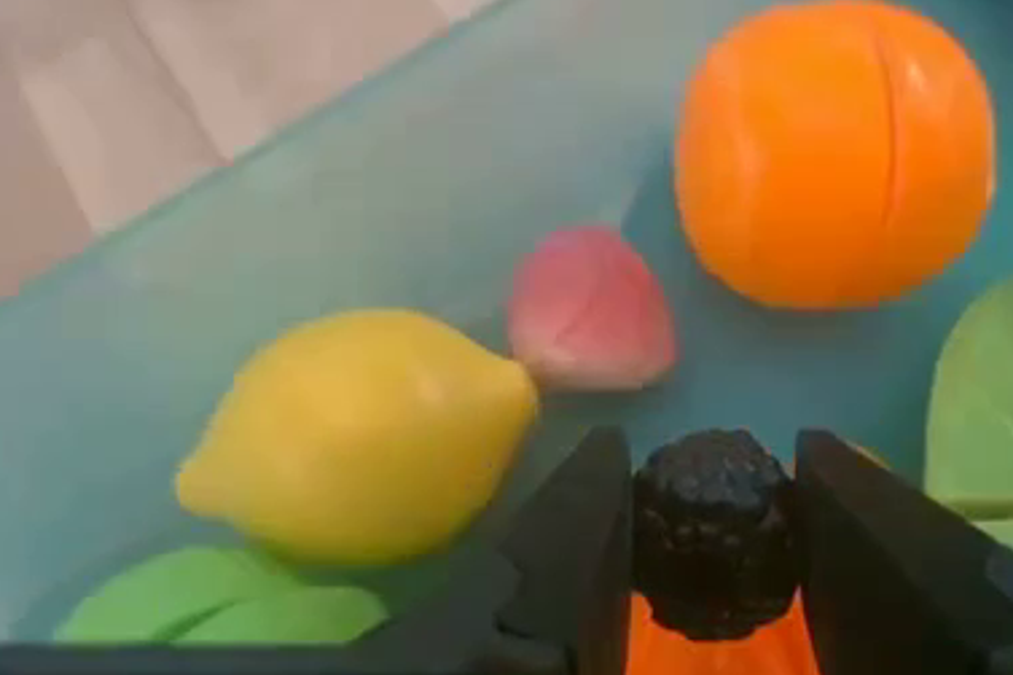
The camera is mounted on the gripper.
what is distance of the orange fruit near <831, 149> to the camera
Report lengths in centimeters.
13.6

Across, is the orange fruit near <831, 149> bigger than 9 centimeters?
Nope.

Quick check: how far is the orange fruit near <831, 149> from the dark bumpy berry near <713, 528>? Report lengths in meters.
0.069

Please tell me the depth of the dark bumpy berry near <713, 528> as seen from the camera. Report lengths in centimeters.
9.5

